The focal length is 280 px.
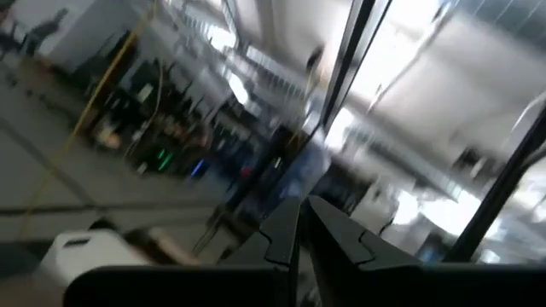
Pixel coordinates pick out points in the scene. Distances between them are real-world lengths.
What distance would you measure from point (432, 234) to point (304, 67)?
10.705 feet

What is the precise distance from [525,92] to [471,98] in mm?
401

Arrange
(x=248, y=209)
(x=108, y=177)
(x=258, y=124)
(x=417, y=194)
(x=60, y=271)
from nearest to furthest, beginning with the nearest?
(x=60, y=271) < (x=248, y=209) < (x=108, y=177) < (x=417, y=194) < (x=258, y=124)

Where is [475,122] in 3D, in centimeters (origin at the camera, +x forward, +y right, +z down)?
(292.6, 214.1, -36.4)

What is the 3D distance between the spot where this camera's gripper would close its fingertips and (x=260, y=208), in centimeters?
113.2

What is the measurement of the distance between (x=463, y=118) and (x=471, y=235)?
2.788m

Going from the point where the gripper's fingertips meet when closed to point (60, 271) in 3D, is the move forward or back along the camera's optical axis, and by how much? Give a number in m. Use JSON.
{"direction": "forward", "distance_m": 0.323}

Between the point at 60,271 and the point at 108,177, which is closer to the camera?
the point at 60,271

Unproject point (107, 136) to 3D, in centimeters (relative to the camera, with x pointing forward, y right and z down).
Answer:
(420.1, -256.3, -29.9)

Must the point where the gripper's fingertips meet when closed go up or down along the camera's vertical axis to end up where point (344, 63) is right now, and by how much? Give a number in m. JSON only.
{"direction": "up", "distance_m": 0.752}

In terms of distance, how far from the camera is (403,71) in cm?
273.9

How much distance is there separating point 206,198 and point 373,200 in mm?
2811

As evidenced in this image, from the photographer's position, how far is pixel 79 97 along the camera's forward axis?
4377mm

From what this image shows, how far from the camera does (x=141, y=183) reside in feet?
13.112

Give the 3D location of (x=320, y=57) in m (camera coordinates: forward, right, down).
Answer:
(3.404, 0.555, -1.220)

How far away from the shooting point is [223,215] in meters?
1.216

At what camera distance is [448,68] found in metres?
2.492

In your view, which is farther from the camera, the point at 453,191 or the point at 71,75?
the point at 71,75

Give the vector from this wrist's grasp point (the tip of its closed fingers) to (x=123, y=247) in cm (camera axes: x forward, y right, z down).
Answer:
(44.8, -31.9, 16.7)

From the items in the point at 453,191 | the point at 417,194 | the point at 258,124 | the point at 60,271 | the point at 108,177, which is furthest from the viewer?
the point at 258,124

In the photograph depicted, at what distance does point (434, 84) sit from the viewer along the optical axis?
107.71 inches

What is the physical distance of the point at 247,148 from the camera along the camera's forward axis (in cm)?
493.2

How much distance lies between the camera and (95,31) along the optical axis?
4.274 m

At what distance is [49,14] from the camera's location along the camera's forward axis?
160.42 inches

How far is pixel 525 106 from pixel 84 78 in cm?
567.9

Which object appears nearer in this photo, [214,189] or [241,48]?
[241,48]

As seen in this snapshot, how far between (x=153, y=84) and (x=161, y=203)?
1886 millimetres
